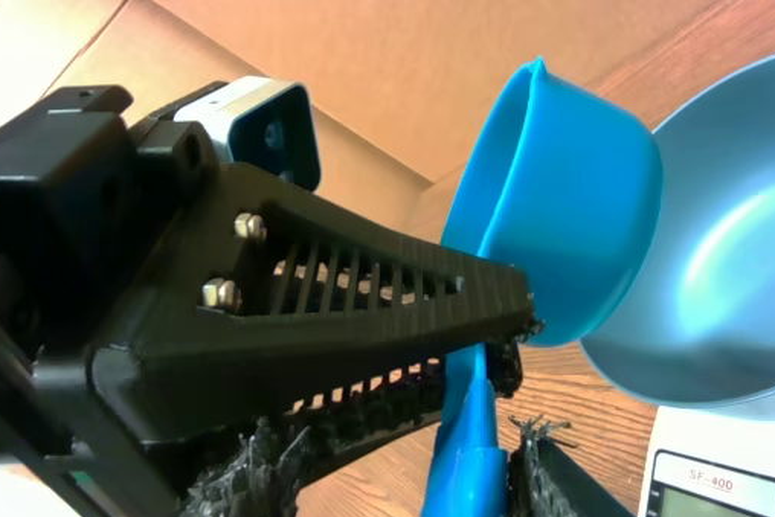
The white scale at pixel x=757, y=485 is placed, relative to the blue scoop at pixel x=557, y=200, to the right in this shot.
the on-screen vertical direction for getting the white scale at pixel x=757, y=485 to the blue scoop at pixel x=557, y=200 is up
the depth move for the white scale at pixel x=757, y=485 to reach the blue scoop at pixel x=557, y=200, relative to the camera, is closer
